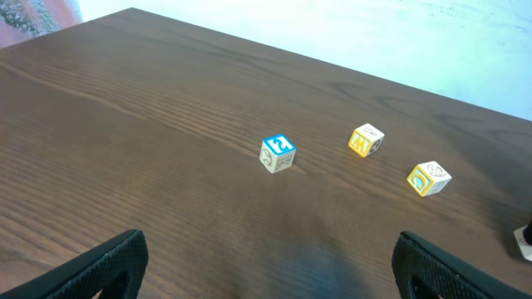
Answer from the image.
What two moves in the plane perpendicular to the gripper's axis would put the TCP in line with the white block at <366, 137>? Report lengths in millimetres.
128 to the right, 68 down
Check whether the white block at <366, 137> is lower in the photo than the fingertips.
no
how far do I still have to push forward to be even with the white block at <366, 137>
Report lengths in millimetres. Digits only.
253
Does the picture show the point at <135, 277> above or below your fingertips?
below
